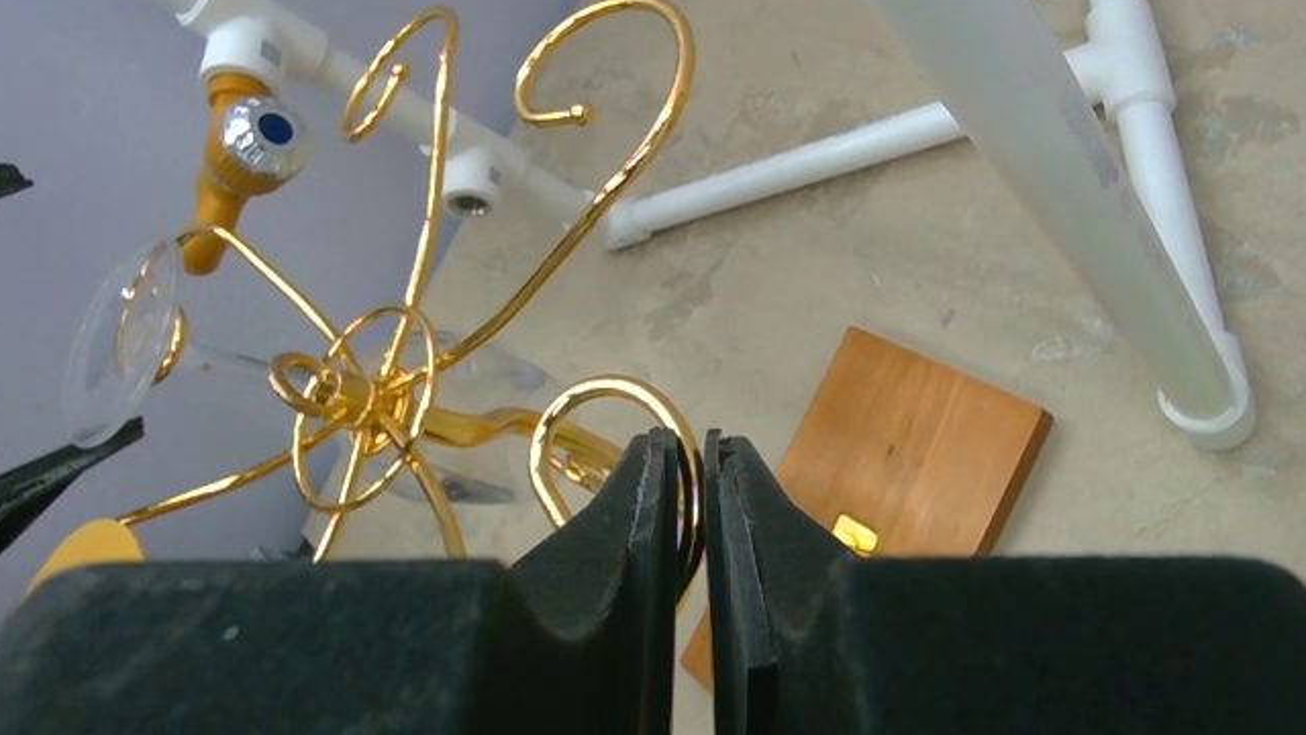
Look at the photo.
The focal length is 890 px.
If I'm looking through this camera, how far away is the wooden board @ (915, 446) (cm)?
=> 45.6
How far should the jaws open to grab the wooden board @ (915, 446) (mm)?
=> 119
